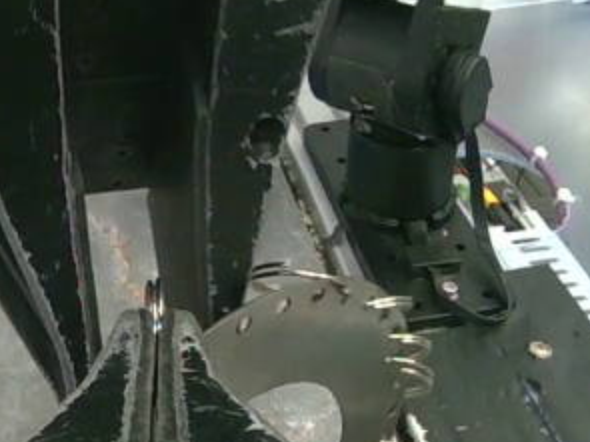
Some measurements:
camera proximity the spot at (91, 413) vs the spot at (389, 35): The spot at (91, 413)
depth of the spot at (435, 9): 420 millimeters
camera depth of the spot at (543, 209): 551 millimeters
the spot at (207, 103) depth value: 158 millimeters
true distance the spot at (543, 209) to the spot at (389, 35): 177 millimeters
nearest to cam (the spot at (211, 123)|the spot at (555, 3)): The spot at (211, 123)
the spot at (211, 123)–the spot at (207, 103) distance: 4 millimeters
